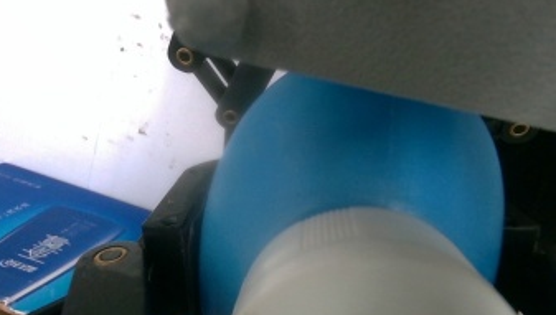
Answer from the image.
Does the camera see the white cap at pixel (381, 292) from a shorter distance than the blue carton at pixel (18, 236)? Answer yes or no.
Yes
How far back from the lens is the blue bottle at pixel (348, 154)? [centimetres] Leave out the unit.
7
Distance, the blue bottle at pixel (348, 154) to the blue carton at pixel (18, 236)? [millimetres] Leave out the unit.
291
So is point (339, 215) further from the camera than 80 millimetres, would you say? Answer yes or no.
No
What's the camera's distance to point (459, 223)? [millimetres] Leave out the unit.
68
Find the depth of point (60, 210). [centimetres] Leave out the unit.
31
